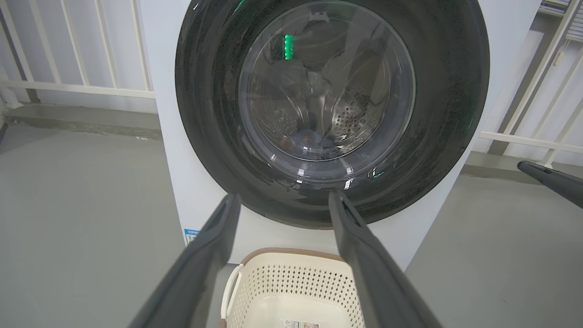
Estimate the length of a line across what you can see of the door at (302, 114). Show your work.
True size ≈ 45.1 cm
Edges: (181, 114), (481, 114)
Size in the image = 481 − 181 = 300 px
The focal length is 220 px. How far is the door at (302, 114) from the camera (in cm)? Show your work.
Depth = focal length × true size / size in the image = 220 × 45.1 / 300 = 33.1 cm
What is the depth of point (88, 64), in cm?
100.9
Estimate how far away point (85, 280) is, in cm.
49.8
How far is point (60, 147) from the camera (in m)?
1.01
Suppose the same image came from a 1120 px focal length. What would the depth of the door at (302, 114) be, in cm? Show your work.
Depth = focal length × true size / size in the image = 1120 × 45.1 / 300 = 168.4 cm
